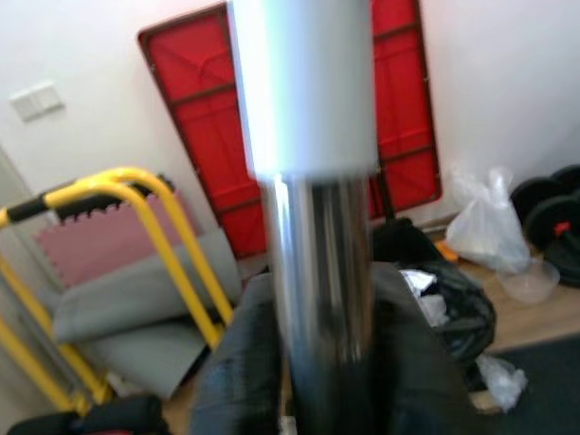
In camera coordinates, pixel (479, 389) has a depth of 37.2 inches.
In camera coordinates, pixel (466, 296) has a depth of 38.6 inches.
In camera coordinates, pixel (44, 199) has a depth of 38.3 inches.
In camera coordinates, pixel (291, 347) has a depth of 2.7 inches.
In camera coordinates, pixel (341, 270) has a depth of 2.6 inches.
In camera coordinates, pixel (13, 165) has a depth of 51.5 inches.
